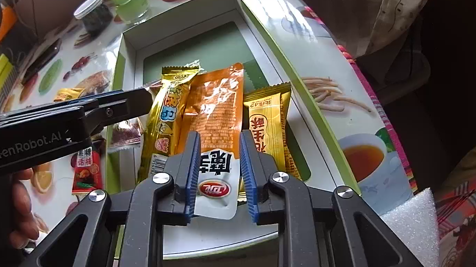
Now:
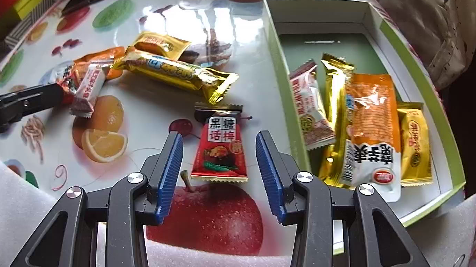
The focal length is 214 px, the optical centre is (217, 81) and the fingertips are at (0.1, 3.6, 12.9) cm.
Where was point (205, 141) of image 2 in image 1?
[76, 167]
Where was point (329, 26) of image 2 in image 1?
[199, 27]
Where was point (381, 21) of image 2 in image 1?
[241, 2]
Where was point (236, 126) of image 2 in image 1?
[93, 153]
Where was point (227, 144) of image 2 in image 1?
[88, 167]
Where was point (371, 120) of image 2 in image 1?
[204, 124]
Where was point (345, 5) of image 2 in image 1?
out of view
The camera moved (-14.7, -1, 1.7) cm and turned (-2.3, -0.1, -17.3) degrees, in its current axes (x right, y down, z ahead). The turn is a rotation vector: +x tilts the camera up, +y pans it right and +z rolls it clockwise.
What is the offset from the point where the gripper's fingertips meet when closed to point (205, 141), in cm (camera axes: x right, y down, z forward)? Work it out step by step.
Match in image 1: (76, 167)
Lens distortion: too large to triangulate
Depth ≈ 14.9 cm
Right of the camera = (x - centre x) * depth / focal length = (205 - 217) * 14.9 / 214 = -0.8 cm
Down from the camera = (y - centre y) * depth / focal length = (141 - 81) * 14.9 / 214 = 4.2 cm
From the fingertips = (right, down, depth) - fingertips = (-0.8, 4.2, 14.9) - (0.1, 3.6, 12.9) = (-0.9, 0.6, 2.0) cm
Would the fingertips close on that exact spot? no
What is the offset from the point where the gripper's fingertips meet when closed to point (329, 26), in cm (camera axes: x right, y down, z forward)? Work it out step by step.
Match in image 1: (199, 27)
Lens distortion: too large to triangulate
Depth ≈ 23.8 cm
Right of the camera ≈ 14.3 cm
Down from the camera ≈ -7.0 cm
From the fingertips = (right, down, depth) - fingertips = (14.3, -7.0, 23.8) - (0.1, 3.6, 12.9) = (14.2, -10.6, 10.9) cm
Would the fingertips close on that exact spot? no
